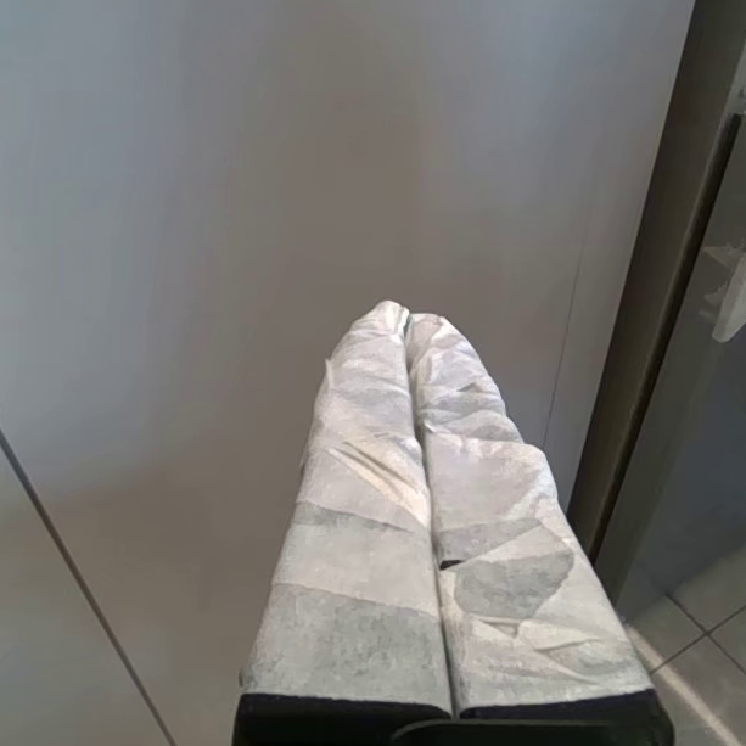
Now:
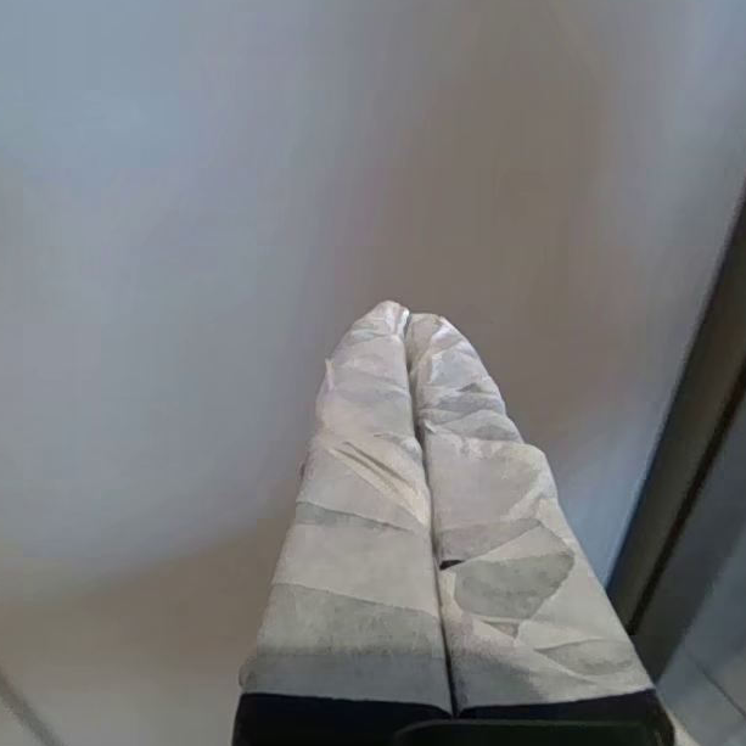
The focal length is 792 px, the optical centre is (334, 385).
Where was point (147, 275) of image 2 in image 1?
[162, 128]
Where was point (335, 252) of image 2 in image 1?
[311, 125]
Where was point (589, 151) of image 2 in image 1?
[523, 55]
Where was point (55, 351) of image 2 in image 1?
[90, 187]
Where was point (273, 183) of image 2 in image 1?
[260, 58]
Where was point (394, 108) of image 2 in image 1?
[356, 2]
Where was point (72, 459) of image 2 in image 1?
[100, 289]
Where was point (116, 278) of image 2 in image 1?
[138, 128]
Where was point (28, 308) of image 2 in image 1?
[71, 147]
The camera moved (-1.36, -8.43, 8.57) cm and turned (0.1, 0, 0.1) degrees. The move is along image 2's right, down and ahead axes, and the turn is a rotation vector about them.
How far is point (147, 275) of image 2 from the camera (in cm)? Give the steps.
Same point in image 1: (162, 128)
Lens distortion: small
Without the rotation = (162, 128) rotated by (-0.1, 0, -0.1) degrees = (162, 130)
Parallax in y = 130 - 275 = -145 px
Pixels from centre = 130 - 385 = -255 px
Depth = (focal length * move down - pixels from centre * move ahead) / parallax = (792 * (-8.43) - (-255) * 8.57) / (-145) = (-6676.56 - (-2185.35)) / (-145) = -4491.21 / (-145) = 31.0 cm
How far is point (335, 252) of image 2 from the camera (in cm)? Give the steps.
Same point in image 1: (311, 125)
Lens distortion: small
Without the rotation = (311, 125) rotated by (-0.1, 0, -0.1) degrees = (311, 127)
Parallax in y = 127 - 252 = -125 px
Pixels from centre = 127 - 385 = -258 px
Depth = (focal length * move down - pixels from centre * move ahead) / parallax = (792 * (-8.43) - (-258) * 8.57) / (-125) = (-6676.56 - (-2211.06)) / (-125) = -4465.5 / (-125) = 35.7 cm
